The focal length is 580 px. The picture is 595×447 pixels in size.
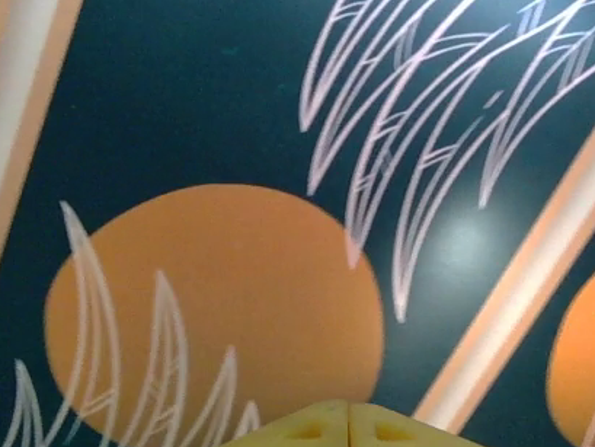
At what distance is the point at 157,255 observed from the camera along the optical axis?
36.9 cm

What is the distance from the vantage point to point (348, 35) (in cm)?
32.6

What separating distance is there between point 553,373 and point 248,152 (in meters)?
0.29

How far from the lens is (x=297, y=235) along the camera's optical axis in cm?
37.1

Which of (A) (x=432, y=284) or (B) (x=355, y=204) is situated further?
(A) (x=432, y=284)

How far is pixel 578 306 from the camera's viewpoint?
408 mm

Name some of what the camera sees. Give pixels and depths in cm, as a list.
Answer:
- wall panel (220, 102): 33.6 cm

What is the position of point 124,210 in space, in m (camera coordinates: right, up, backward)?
(-0.105, 0.008, -0.357)

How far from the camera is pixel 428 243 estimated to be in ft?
1.25

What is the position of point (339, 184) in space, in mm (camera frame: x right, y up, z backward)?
(27, 25, -360)

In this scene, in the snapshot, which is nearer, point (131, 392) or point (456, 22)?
point (456, 22)

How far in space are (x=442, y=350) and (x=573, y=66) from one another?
212 millimetres

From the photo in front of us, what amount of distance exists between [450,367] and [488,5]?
0.25 m

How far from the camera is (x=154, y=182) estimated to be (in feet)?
1.15

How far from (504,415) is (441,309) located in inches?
4.62

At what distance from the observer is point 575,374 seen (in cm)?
43.3

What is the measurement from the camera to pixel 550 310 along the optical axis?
40.8cm

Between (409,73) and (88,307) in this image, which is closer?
(409,73)
